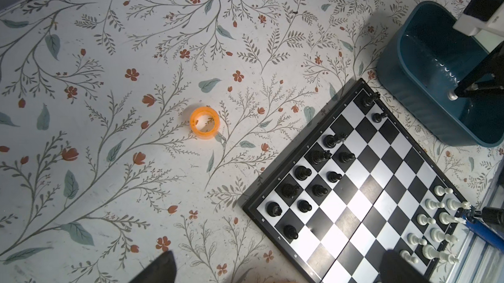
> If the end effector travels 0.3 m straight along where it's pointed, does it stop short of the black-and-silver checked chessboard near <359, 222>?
nope
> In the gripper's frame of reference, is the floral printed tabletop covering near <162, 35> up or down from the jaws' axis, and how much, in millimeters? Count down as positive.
-81
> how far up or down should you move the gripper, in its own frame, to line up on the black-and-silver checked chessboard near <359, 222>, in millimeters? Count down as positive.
+152
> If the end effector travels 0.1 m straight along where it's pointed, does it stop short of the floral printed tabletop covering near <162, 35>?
yep
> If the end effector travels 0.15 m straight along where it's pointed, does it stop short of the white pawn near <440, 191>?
yep
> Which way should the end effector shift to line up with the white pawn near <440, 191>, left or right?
right
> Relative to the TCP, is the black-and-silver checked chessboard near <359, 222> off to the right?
yep
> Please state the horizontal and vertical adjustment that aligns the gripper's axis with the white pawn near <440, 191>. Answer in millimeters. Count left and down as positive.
(-275, +137)
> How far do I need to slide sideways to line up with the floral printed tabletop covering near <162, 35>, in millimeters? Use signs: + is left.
+162
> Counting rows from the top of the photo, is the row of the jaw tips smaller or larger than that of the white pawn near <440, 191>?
larger
